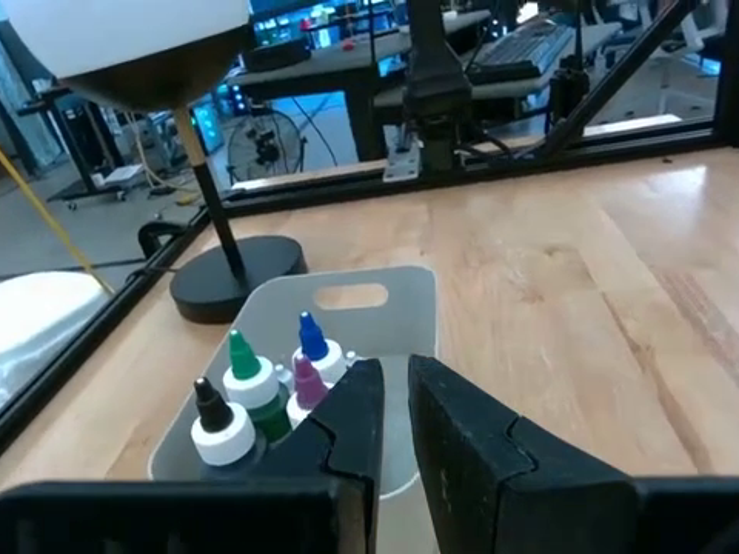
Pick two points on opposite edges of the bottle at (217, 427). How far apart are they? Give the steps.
Real size ≈ 2.9 cm
Edge pixels: (191, 435), (250, 418)
Size in the image = √((250 - 191)² + (435 - 418)²) = 61 px
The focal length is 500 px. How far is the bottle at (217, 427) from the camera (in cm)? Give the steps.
Depth = focal length · real size / size in the image = 500 · 2.9 / 61 = 23.8 cm
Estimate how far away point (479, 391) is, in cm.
8.5
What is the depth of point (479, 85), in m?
0.937
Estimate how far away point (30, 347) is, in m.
1.120
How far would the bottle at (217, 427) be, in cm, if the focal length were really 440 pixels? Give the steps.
Depth = focal length · real size / size in the image = 440 · 2.9 / 61 = 20.9 cm
